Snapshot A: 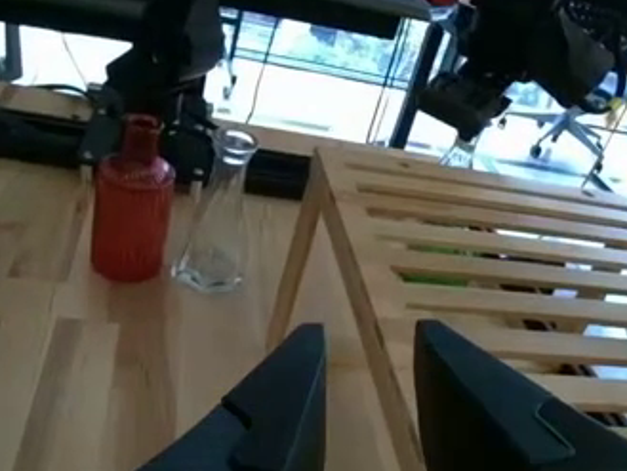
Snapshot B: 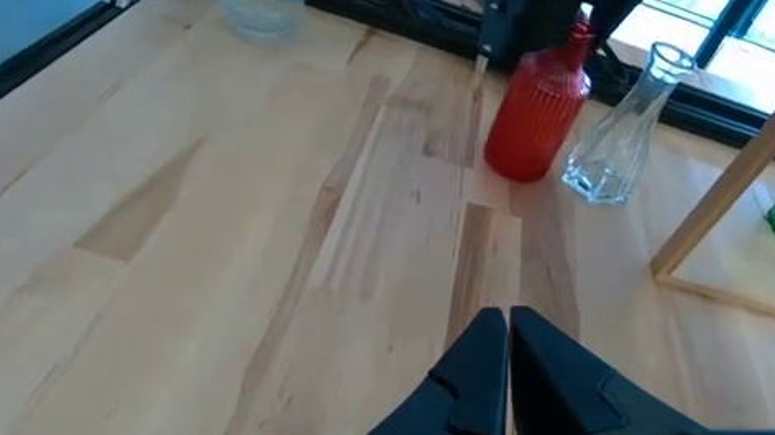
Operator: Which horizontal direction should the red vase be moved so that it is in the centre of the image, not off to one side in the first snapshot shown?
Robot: right
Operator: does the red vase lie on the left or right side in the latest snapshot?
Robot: right
